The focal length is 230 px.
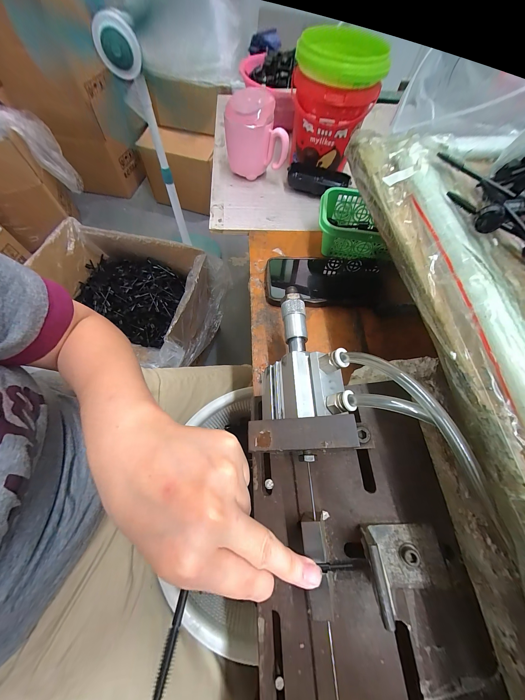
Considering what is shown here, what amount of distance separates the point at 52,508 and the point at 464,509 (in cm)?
38.3

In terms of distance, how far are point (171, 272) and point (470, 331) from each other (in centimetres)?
85.0

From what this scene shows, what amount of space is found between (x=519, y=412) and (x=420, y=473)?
0.327 ft

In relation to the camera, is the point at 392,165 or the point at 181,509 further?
the point at 392,165

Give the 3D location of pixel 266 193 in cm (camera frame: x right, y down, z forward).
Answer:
(0.8, -27.7, 41.4)

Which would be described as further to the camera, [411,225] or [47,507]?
[47,507]

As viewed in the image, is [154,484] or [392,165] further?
[392,165]

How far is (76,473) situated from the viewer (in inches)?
11.03

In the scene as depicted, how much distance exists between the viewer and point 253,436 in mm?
157

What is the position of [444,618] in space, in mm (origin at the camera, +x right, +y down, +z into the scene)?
(117, 172, 149)

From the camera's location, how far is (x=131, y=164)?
1384 mm

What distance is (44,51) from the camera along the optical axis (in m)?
0.672

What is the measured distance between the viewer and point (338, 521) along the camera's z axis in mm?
182

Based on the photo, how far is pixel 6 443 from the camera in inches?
6.96

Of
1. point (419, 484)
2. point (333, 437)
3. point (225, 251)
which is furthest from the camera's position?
point (225, 251)

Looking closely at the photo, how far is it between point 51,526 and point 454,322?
0.411m

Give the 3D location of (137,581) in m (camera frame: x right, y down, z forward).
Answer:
(-0.165, 0.306, 0.308)

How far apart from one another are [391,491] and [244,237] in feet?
4.222

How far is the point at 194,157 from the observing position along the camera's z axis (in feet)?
3.729

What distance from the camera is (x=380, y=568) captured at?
0.426ft

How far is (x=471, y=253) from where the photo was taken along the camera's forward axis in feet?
0.502

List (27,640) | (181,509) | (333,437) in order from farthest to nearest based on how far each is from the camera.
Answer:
1. (27,640)
2. (333,437)
3. (181,509)

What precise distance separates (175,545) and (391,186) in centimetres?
29.7
